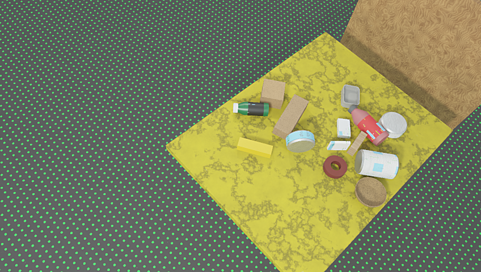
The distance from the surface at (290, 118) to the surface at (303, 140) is 112mm.
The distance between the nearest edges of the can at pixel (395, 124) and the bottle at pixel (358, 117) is 9mm.
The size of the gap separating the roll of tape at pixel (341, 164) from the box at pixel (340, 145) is 28mm.
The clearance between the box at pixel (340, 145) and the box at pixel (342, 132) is 36mm.
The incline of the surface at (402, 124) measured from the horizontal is 0 deg.
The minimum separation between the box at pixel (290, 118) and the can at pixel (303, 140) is 9mm.
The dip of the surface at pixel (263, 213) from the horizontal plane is 0 deg.
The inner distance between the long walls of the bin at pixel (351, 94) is 52mm.
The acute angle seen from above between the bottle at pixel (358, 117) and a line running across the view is 54 deg.
